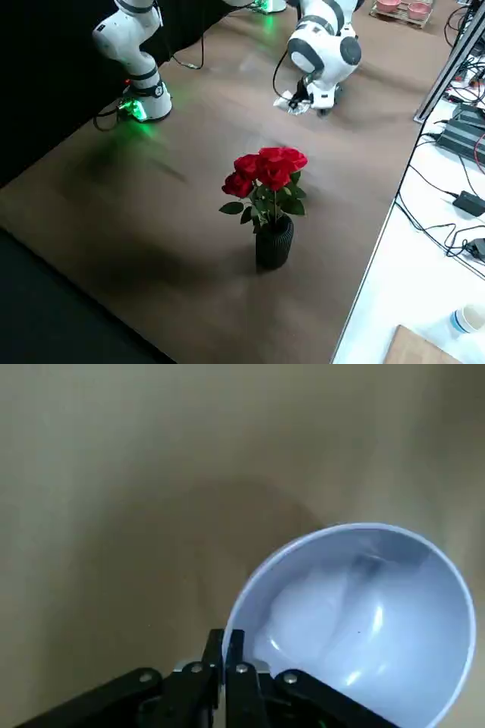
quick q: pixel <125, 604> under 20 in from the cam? Yes
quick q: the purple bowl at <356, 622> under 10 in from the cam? Yes
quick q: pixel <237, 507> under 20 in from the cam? Yes
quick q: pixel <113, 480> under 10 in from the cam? Yes
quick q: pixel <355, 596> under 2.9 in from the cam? No
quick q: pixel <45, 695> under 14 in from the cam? Yes
